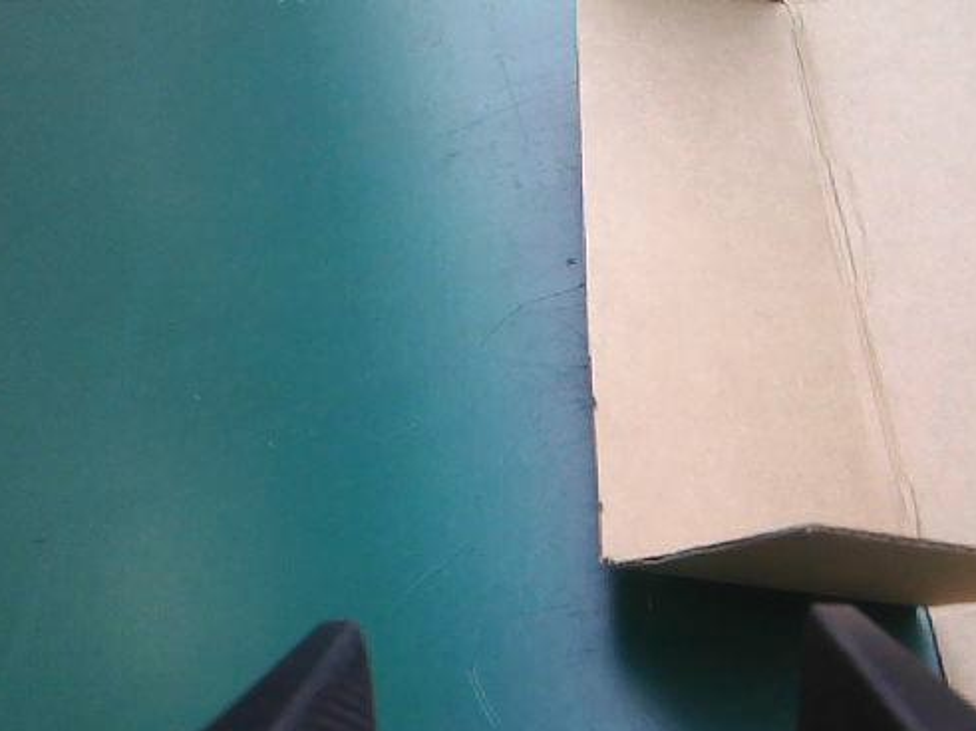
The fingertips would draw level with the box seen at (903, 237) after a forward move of 25.5 cm.
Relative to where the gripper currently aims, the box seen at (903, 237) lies 11.9 cm to the right and 1.0 cm up.
